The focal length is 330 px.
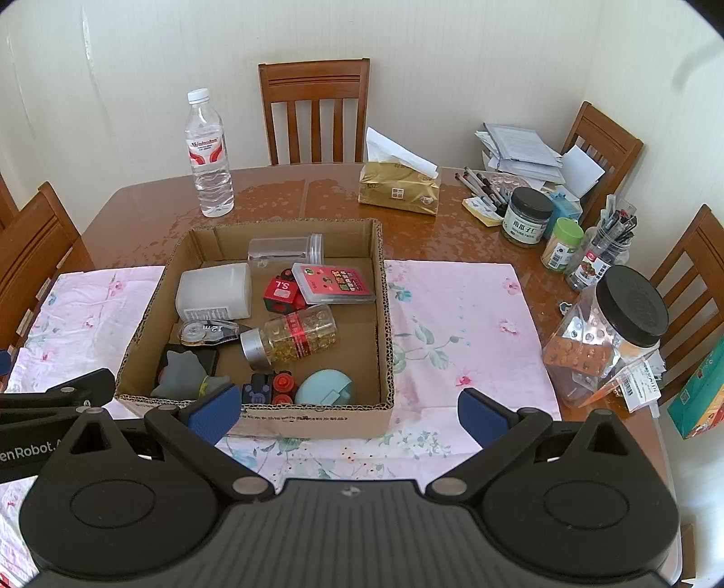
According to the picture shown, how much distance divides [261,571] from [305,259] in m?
0.373

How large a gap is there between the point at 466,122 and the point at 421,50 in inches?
13.93

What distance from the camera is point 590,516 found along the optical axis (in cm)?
3.9

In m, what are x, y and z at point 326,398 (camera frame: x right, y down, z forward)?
(-0.021, 0.080, 0.296)

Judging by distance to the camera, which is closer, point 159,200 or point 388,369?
point 388,369

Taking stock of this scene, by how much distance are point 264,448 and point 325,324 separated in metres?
0.135

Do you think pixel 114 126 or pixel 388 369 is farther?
pixel 114 126

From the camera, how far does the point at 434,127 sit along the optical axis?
3.836 feet

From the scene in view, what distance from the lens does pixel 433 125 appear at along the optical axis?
1.163 meters

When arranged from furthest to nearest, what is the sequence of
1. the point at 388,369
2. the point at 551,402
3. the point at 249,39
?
the point at 249,39, the point at 551,402, the point at 388,369

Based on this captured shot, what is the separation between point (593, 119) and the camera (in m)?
0.906

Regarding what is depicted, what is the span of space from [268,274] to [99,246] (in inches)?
14.92

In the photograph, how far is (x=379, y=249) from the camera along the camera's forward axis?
1.204 ft

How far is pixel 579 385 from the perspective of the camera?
0.994 ft

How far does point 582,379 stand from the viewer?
0.303m

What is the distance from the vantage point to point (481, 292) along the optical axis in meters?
0.425

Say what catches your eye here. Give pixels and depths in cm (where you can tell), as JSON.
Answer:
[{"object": "water bottle", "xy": [208, 154]}, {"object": "pale blue round case", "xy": [326, 387], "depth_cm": 30.3}, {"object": "clear plastic jar", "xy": [290, 248]}, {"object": "correction tape", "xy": [206, 333], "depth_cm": 34.4}, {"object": "gold tissue pack", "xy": [401, 190], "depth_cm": 51.1}, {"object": "grey shark toy", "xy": [186, 373], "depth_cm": 28.1}]

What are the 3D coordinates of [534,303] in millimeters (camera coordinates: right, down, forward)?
(254, -9, 418)
